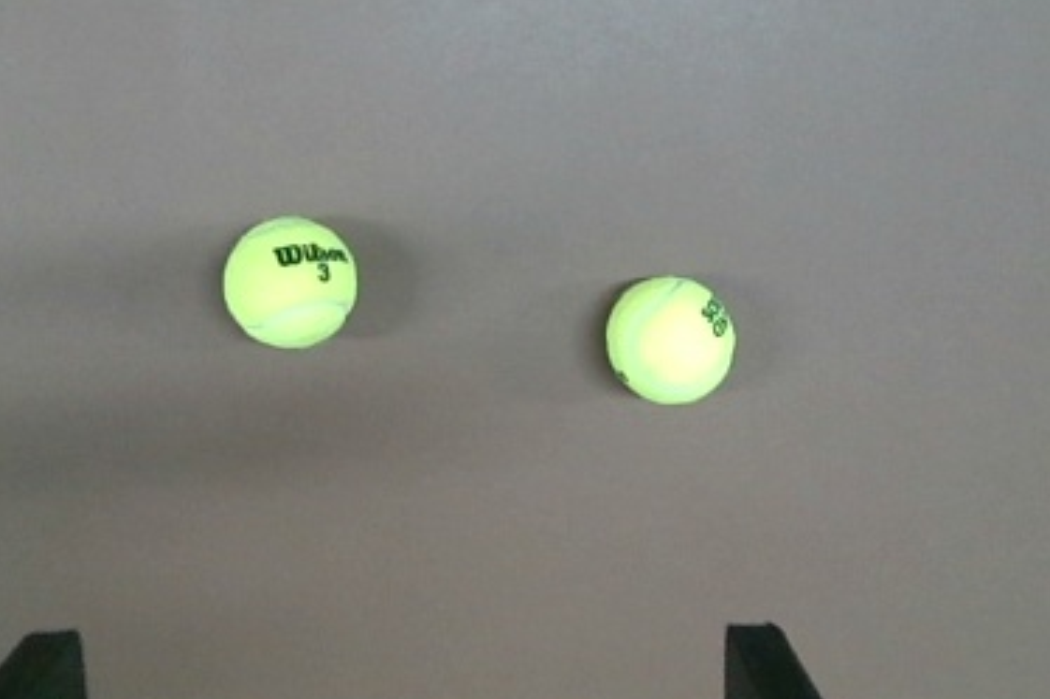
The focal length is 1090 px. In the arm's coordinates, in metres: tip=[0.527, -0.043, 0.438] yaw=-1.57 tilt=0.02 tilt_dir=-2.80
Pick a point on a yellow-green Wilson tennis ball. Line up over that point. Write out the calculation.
Yellow-green Wilson tennis ball: pixel (669, 324)
Where the gripper would land: (444, 249)
Gap right in the picture ≈ 0.115 m
Gap up in the picture ≈ -0.032 m
Picture right, in the arm's axes = (cos(yaw), sin(yaw)) = (cos(-1.57), sin(-1.57)) = (0.001, -1.000)
Picture up, in the arm's axes = (-sin(yaw), cos(yaw)) = (1.000, 0.001)
Move = gap right × picture right + gap up × picture up = 0.115 × (0.001, -1.000) + (-0.032) × (1.000, 0.001) = (-0.032, -0.115) m
New position = tip + move = (0.527, -0.043) + (-0.032, -0.115) = (0.495, -0.158) m
Length of the move = √((-0.032)² + (-0.115)²) = 0.119 m
Lined up before moving (within 0.02 m)? 0.119 ≥ 0.02, so no
